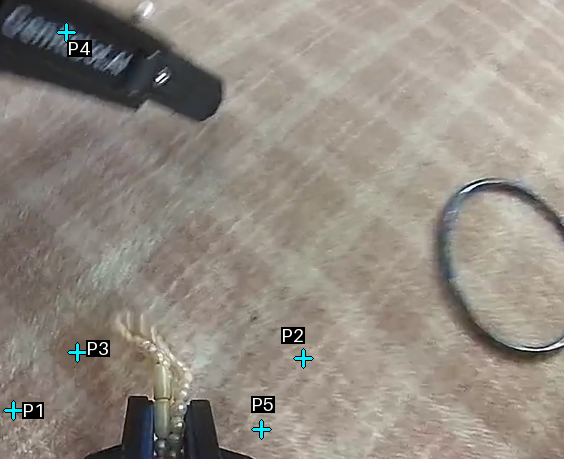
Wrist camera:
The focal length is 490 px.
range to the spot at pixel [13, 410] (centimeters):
12.6
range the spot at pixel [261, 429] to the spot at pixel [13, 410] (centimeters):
7.7
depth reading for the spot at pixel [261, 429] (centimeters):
13.3
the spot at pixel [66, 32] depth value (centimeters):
7.2
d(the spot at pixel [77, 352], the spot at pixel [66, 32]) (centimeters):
10.2
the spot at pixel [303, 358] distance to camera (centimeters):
14.5
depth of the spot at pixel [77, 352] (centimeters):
13.8
